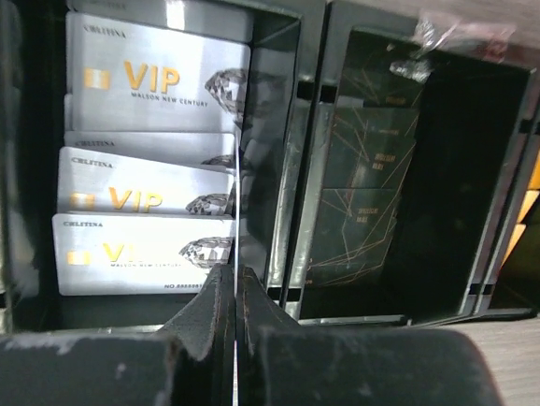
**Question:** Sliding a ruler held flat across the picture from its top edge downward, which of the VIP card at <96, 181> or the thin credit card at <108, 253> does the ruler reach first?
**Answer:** the VIP card

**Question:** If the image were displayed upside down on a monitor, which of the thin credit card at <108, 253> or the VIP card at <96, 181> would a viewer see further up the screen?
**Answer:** the thin credit card

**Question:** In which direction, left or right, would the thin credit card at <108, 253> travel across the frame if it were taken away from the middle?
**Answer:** left

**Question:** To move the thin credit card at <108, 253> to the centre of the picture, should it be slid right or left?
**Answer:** right

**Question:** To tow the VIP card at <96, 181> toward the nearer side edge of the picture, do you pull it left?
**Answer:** yes

